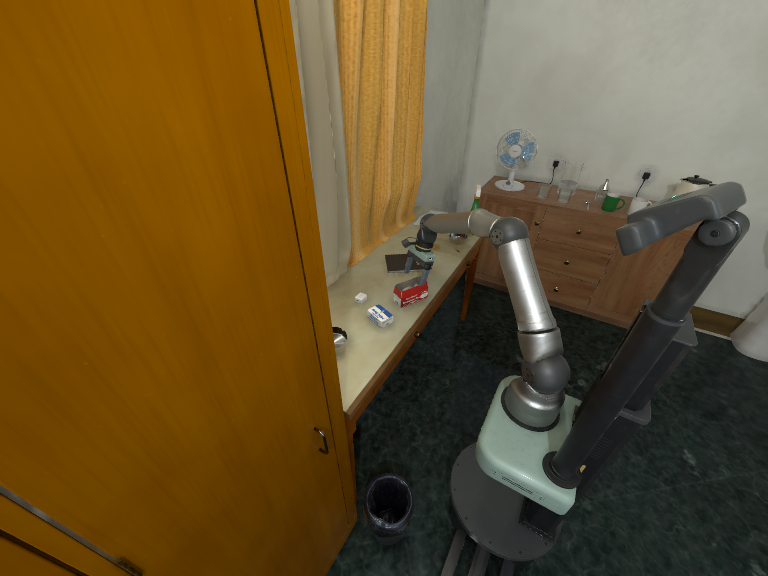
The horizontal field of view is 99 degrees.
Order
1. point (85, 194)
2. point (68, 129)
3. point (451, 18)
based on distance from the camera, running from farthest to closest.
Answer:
point (451, 18), point (85, 194), point (68, 129)

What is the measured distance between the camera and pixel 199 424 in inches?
19.25

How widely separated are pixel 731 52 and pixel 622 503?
2340mm

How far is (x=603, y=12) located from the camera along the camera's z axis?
188.0cm

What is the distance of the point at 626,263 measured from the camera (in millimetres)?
2110

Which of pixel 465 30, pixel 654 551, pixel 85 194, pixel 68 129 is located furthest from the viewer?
pixel 465 30

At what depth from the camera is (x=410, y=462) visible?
159.7 cm

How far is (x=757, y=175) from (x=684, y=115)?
21.24 inches

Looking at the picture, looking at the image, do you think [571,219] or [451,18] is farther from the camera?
[571,219]

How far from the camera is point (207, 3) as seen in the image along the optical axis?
331 millimetres

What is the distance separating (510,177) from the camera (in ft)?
7.770

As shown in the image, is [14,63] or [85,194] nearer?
[14,63]

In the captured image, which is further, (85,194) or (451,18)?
(451,18)

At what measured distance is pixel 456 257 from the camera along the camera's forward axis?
1646 mm

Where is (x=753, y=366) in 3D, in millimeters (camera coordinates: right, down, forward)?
(2338, 497, 2067)

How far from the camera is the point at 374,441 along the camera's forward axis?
1.682 metres

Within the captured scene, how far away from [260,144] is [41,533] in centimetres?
50.2

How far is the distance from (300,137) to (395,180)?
4.125 ft

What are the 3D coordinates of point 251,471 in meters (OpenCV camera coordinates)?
(-0.259, 0.358, 0.637)

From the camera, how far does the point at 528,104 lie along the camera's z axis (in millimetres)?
2288

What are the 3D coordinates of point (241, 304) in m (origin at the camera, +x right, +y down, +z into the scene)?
(-0.213, 0.025, 0.489)

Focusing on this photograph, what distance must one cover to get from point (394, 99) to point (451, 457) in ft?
5.528

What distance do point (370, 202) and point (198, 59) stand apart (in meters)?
1.246
